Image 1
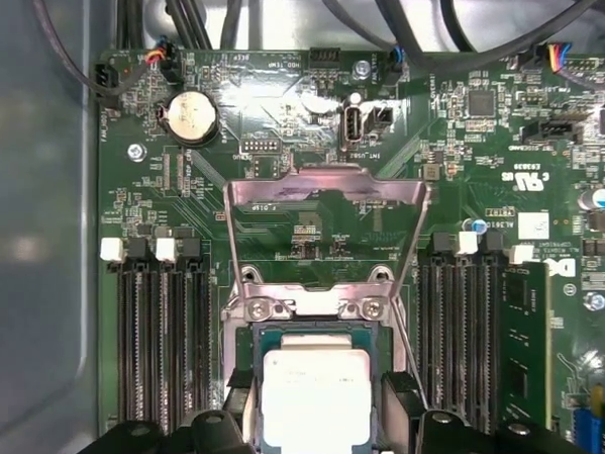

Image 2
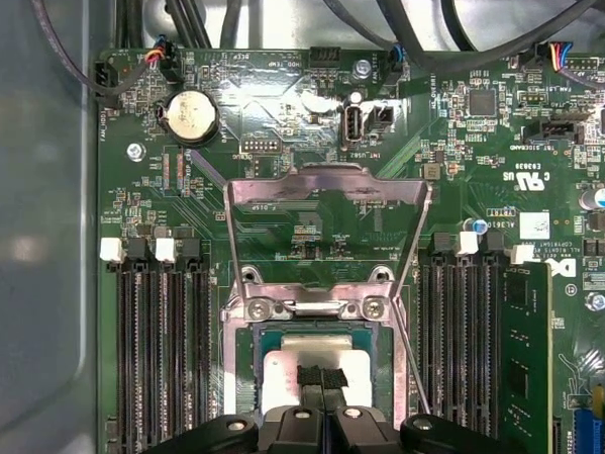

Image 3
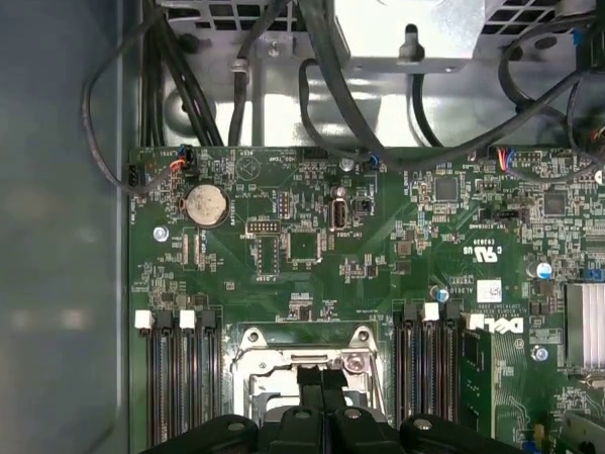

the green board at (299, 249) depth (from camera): 20.7 cm
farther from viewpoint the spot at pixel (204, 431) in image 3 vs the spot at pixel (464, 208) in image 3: the spot at pixel (464, 208) in image 3
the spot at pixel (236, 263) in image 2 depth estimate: 16.1 cm
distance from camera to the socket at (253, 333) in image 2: 16.4 cm
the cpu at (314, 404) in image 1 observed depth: 15.8 cm
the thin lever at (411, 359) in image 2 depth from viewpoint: 16.7 cm
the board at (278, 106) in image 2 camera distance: 17.1 cm
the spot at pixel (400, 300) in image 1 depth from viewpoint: 17.1 cm
